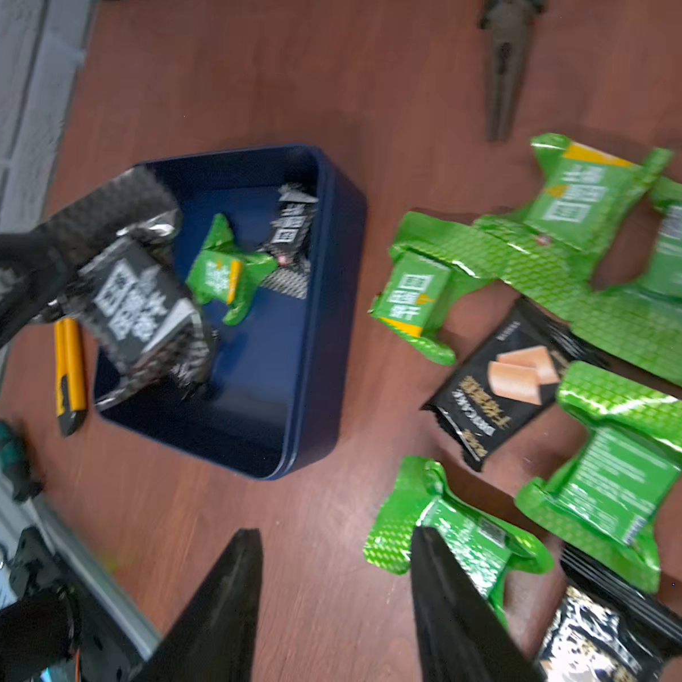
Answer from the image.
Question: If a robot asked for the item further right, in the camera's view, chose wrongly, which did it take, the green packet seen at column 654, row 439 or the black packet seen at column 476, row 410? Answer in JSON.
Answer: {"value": "the black packet"}

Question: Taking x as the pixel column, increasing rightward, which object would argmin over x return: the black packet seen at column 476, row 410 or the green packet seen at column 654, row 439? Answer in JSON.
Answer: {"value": "the black packet"}

